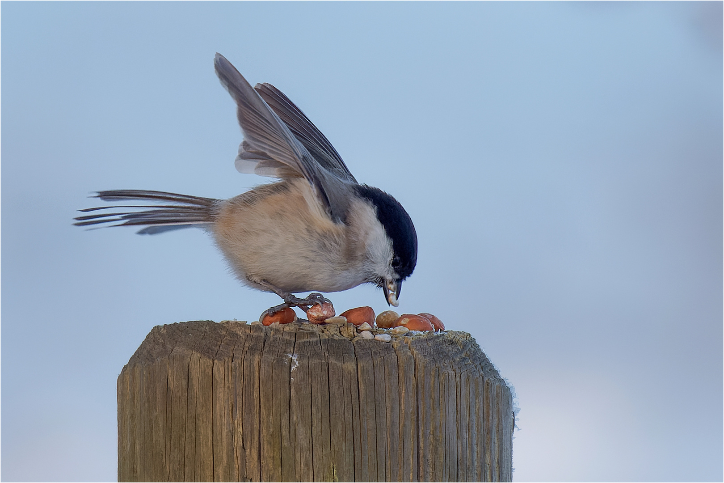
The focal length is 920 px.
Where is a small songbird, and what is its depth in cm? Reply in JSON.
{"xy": [287, 210], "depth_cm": 28.6}
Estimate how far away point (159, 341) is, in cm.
23.6
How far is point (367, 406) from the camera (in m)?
0.219
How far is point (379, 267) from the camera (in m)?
0.284
